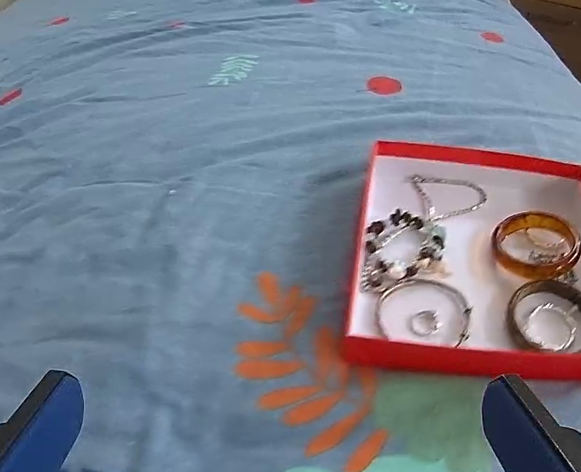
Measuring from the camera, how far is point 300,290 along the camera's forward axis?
1.131 ft

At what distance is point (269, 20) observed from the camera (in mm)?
752

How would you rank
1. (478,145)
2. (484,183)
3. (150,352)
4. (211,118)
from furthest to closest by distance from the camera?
(211,118) > (478,145) > (484,183) > (150,352)

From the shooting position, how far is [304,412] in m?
0.278

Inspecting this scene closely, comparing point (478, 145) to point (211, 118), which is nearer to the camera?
point (478, 145)

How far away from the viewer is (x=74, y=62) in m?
0.677

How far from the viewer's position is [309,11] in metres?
0.775

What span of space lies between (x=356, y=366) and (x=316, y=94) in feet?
1.180

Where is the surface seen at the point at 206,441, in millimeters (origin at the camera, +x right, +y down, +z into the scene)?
(-52, 127, 269)

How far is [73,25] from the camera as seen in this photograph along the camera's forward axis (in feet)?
2.754

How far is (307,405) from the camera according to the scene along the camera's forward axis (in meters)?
0.281

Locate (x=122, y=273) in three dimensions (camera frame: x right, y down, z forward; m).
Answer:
(-0.134, 0.030, 0.360)

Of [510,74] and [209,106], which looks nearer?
[209,106]

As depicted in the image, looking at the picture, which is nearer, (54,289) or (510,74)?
(54,289)

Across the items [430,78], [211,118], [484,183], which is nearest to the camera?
[484,183]

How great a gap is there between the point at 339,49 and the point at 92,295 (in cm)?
49.5

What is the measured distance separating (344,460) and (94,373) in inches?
7.03

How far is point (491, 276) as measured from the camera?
342 mm

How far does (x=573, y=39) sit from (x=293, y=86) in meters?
1.362

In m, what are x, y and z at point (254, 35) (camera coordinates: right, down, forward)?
(-0.055, -0.318, 0.699)

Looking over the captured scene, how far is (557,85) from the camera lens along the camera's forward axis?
583mm

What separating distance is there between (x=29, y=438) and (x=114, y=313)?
0.267 m

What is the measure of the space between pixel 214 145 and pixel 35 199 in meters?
0.198
